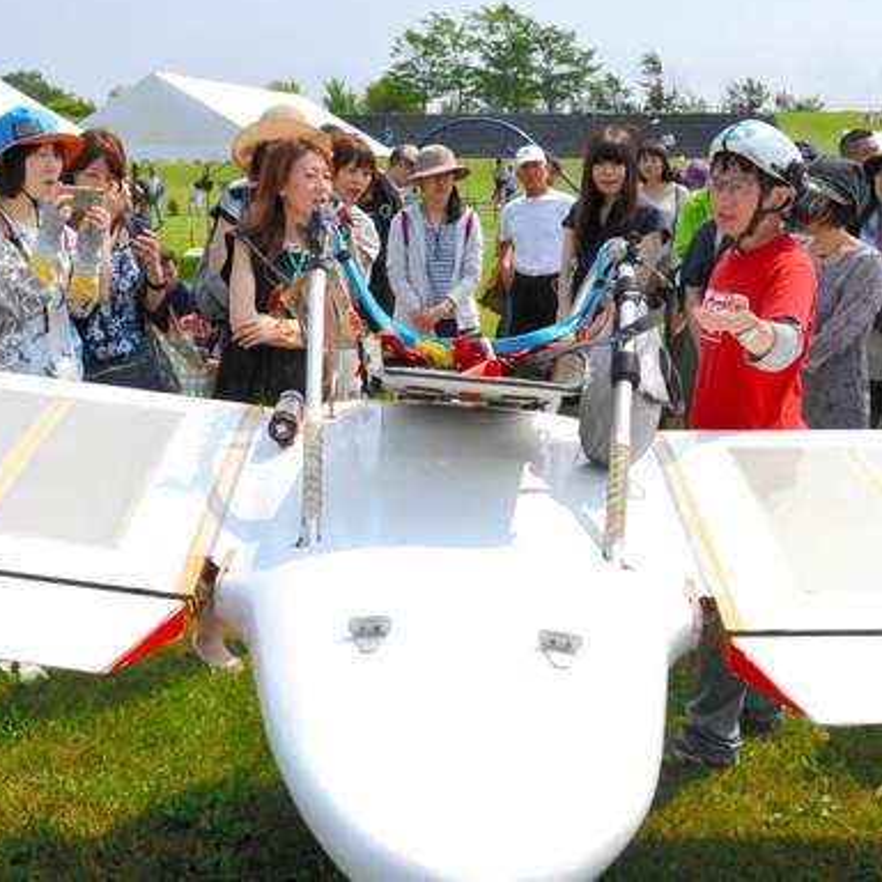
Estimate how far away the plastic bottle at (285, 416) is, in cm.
367.2
